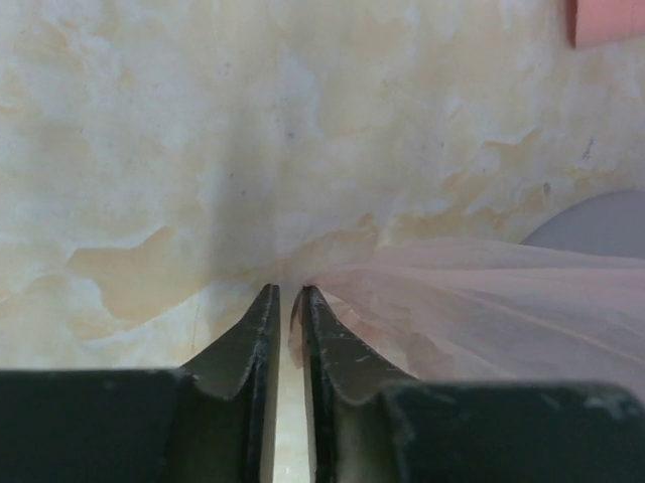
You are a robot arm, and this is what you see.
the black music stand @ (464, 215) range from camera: Black music stand not visible.
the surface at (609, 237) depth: 19.7 cm.
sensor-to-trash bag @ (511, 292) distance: 18.6 cm.
